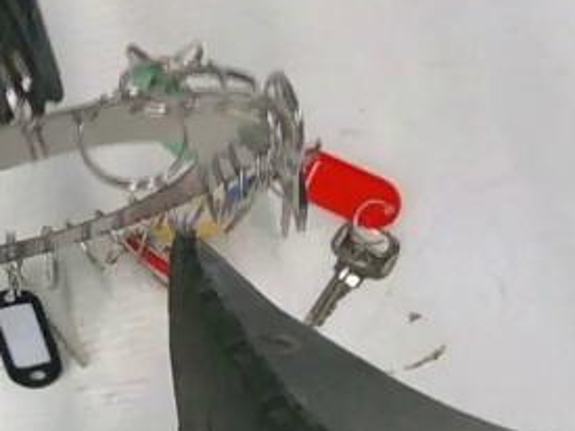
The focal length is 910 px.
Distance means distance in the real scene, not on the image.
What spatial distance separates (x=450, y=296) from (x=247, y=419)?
0.991 feet

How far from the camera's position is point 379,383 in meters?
0.095

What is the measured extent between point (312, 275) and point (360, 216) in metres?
0.030

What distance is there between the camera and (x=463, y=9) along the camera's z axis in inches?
16.06

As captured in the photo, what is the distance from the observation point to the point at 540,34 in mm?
410

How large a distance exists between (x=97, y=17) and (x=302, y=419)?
1.086 feet

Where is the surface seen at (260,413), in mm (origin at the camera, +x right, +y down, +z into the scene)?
(-3, 17, 83)

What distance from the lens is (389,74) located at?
1.300 ft

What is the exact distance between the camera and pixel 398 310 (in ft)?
1.229

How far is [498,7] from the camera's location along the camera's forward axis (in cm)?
41.0

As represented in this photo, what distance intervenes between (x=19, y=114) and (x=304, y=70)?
23.8 cm

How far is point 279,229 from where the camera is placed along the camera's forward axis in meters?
0.375

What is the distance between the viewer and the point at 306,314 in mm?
369

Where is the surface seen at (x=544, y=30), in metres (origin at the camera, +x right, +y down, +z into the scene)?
(0.104, -0.079, 0.410)

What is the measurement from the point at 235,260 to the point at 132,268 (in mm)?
41

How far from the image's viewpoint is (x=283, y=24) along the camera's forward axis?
0.395 m

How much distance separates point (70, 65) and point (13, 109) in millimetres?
221

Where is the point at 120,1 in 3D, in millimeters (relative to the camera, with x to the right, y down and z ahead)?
(-73, -94, 387)
